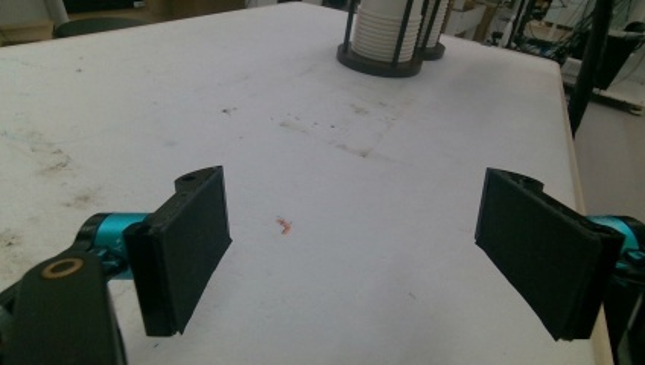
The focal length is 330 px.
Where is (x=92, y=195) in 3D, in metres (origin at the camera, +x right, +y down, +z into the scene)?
(-0.124, 0.007, 0.176)

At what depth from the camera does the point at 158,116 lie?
25.1 cm

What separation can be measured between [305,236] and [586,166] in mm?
1921

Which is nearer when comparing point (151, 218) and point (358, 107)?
point (151, 218)

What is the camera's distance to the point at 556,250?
0.071 metres

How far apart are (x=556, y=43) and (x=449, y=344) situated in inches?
122.74

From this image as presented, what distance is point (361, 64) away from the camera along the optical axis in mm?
380

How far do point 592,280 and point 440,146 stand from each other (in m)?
0.211

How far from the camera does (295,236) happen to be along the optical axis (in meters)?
0.170

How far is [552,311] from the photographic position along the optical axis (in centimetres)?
7.2

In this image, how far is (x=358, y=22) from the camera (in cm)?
38.7

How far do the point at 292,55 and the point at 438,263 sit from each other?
0.326m

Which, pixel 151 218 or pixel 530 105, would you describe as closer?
pixel 151 218

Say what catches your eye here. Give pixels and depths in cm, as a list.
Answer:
- cup stacks [388,29]: 36.4 cm

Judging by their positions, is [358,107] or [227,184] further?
[358,107]

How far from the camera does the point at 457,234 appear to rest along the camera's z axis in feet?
0.608

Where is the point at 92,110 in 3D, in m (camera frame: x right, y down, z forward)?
(-0.174, -0.055, 0.248)

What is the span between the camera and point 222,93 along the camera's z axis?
0.297m
